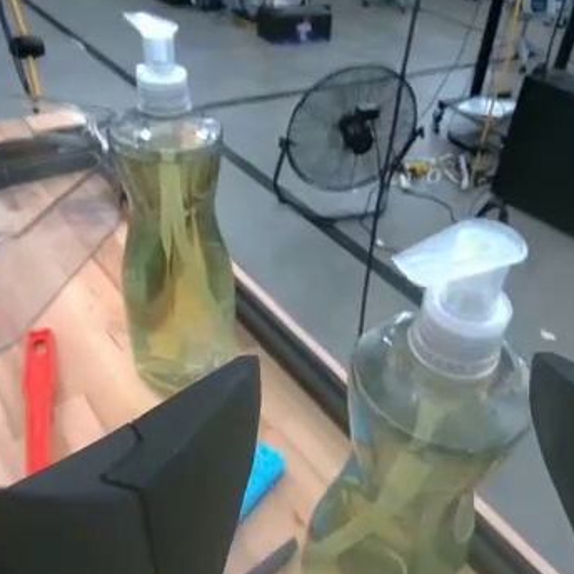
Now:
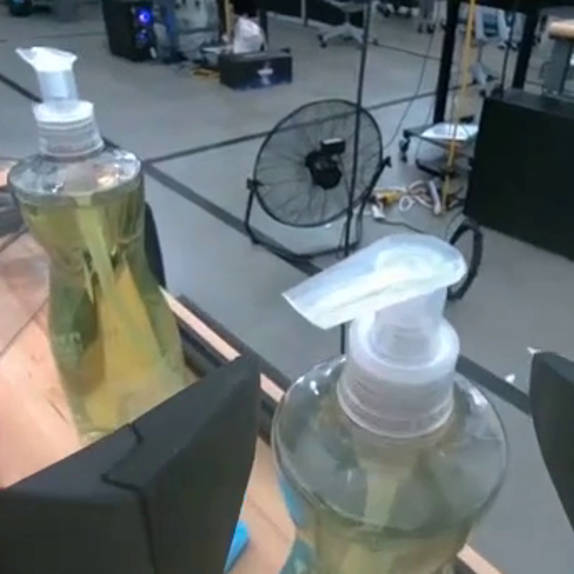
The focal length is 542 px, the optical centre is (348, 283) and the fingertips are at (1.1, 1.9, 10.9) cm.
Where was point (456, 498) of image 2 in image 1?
[490, 432]
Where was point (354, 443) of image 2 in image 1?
[417, 377]
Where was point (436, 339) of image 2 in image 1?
[494, 305]
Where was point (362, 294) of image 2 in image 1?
[443, 264]
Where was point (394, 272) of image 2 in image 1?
[470, 250]
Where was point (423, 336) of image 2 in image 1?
[485, 301]
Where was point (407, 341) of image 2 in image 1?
[472, 303]
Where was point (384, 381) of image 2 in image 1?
[449, 331]
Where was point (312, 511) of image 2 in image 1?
[377, 428]
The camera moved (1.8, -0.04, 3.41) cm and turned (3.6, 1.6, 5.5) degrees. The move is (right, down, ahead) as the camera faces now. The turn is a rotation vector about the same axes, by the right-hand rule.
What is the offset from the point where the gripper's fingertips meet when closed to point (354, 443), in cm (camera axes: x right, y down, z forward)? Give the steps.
Same point in image 1: (417, 377)
Lens distortion: small
Corrected for the turn = (417, 377) rotated by (-3.6, -1.6, -5.5) degrees = (413, 406)
Shift in x = 413 - 354 = 59 px
Pixels from centre = 413 - 348 = 65 px
Depth = (focal length * move right - pixels from centre * move ahead) / shift = (542 * 1.8 - 65 * 3.41) / 59 = (975.6 - 221.65) / 59 = 753.95 / 59 = 12.8 cm
Right of the camera = (x - centre x) * depth / focal length = (354 - 348) * 12.8 / 542 = 0.1 cm
Down from the camera = (y - centre y) * depth / focal length = (443 - 283) * 12.8 / 542 = 3.8 cm
Offset = (right, down, depth) - fingertips = (0.1, 3.8, 12.8) - (1.1, 1.9, 10.9) = (-1.0, 1.9, 1.9) cm
Between the fingers? no
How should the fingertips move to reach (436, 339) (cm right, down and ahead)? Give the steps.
Same point in image 1: (494, 305)
Lens distortion: small
Corrected for the turn = (494, 305) rotated by (-3.6, -1.6, -5.5) degrees = (481, 326)
Shift in x = 481 - 436 = 45 px
Pixels from centre = 481 - 348 = 133 px
Depth = (focal length * move right - pixels from centre * move ahead) / shift = (542 * 1.8 - 133 * 3.41) / 45 = (975.6 - 453.53) / 45 = 522.07 / 45 = 11.6 cm
Right of the camera = (x - centre x) * depth / focal length = (436 - 348) * 11.6 / 542 = 1.9 cm
Down from the camera = (y - centre y) * depth / focal length = (339 - 283) * 11.6 / 542 = 1.2 cm
Offset = (right, down, depth) - fingertips = (1.9, 1.2, 11.6) - (1.1, 1.9, 10.9) = (0.8, -0.7, 0.7) cm
Between the fingers? maybe
